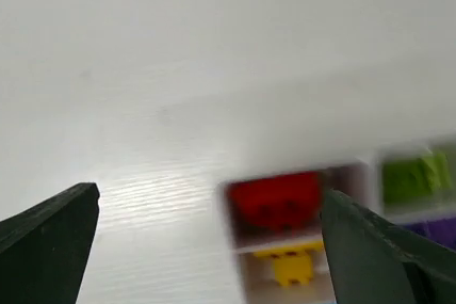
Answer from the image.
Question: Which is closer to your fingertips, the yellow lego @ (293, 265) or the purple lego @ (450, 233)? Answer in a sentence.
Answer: Measured against the yellow lego @ (293, 265) and the purple lego @ (450, 233), the gripper tips sit closer to the yellow lego.

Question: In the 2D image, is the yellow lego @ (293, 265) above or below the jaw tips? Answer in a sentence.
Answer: In the 2D image, the yellow lego @ (293, 265) is below the jaw tips.

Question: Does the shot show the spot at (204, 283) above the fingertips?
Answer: No.

